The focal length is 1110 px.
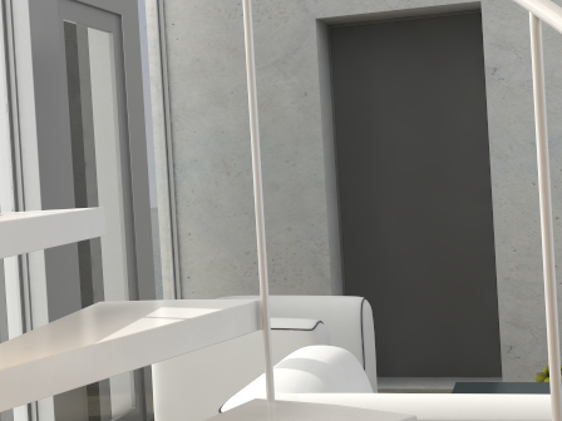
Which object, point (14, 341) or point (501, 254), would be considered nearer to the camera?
point (14, 341)

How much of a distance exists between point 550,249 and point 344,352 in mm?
1759

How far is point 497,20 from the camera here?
611 centimetres

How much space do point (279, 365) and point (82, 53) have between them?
2.51 meters

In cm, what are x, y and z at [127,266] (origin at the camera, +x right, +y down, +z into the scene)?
(-78, 28, 558)

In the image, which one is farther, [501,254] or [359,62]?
[359,62]

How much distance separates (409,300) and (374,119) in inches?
42.4

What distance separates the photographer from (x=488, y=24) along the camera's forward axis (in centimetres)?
612

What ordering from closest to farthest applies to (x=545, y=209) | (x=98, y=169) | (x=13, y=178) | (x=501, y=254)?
(x=545, y=209), (x=13, y=178), (x=98, y=169), (x=501, y=254)

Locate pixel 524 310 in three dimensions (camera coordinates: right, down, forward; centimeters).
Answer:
(130, 53, 615)

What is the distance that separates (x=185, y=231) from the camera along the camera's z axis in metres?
6.56

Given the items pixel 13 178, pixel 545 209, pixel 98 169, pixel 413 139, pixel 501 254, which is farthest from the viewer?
pixel 413 139

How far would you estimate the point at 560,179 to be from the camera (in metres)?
6.08

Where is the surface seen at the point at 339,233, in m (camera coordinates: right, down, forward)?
(0.34, 0.14, 6.71)

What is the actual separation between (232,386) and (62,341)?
2424 mm

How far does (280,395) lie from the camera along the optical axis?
2693 millimetres

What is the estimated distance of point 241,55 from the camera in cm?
643

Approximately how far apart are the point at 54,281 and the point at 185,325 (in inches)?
111

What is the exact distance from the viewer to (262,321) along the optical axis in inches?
86.8

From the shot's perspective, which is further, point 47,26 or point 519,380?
point 519,380

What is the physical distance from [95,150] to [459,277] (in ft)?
7.86

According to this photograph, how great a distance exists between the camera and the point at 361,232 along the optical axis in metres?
6.68

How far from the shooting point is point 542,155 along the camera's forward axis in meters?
1.73
